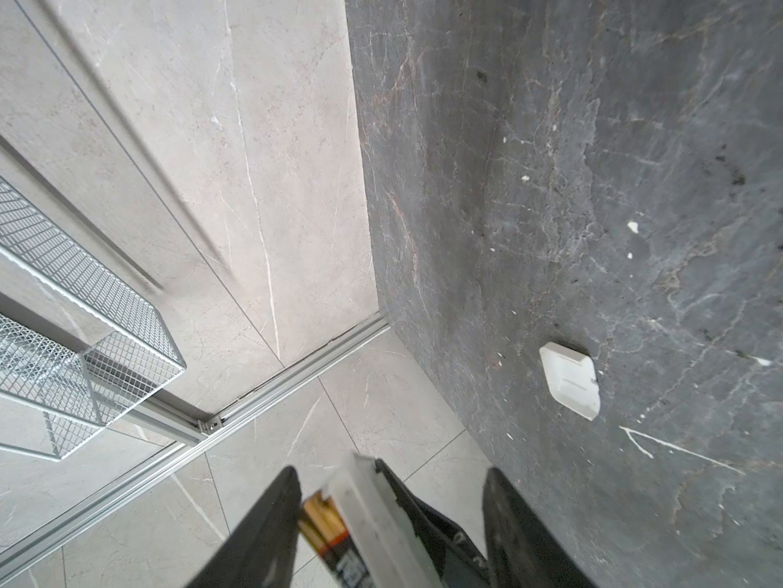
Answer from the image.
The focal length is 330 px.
Would the small white square plastic cover make it through a 0.6 in-wide passage? Yes or no?
No.
Tell me how far into the scene the slim black-and-gold cylindrical battery sits, measured from the camera. In inches, please. Just the number.
3.0
